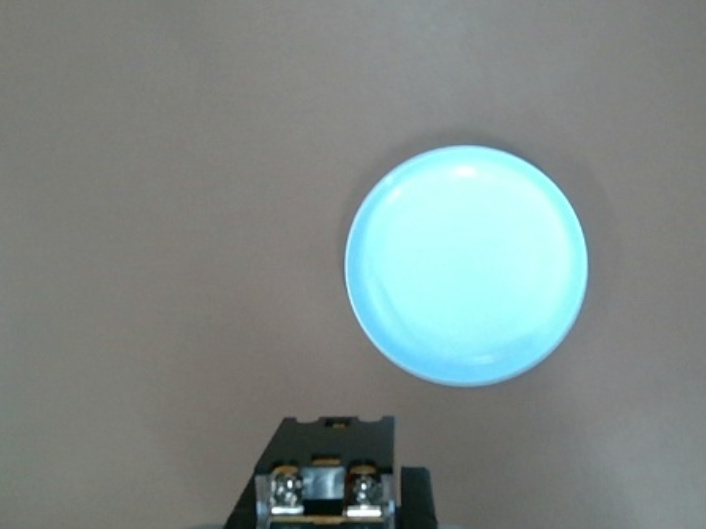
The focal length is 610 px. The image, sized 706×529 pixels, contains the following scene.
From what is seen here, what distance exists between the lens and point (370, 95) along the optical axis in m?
0.482

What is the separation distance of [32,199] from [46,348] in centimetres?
13.0

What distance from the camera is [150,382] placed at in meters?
0.538

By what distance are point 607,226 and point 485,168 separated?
0.105m

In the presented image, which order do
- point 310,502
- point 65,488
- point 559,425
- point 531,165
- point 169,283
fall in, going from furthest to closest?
point 65,488 → point 169,283 → point 559,425 → point 531,165 → point 310,502

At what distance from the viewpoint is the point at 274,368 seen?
52.1 cm

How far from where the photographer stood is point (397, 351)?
493 mm

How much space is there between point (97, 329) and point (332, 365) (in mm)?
209

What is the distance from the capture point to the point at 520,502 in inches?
19.91

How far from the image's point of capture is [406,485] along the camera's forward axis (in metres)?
0.145

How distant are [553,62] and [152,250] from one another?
13.96 inches

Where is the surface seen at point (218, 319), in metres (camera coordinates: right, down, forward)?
(-0.113, 0.047, 0.522)

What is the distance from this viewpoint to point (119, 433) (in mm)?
548

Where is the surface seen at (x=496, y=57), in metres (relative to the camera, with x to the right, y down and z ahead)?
(0.109, -0.156, 0.465)

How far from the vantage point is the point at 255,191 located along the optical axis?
0.504 metres

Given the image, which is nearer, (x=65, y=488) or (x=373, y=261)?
(x=373, y=261)

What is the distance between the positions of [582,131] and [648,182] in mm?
64

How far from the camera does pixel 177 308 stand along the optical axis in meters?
0.526

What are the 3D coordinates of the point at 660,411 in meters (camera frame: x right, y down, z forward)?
(0.250, 0.119, 0.479)

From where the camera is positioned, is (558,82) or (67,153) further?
(67,153)

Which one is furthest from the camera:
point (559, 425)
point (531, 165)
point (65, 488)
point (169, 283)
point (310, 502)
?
point (65, 488)

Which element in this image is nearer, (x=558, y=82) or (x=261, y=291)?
(x=558, y=82)

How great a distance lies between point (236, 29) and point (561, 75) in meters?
0.253
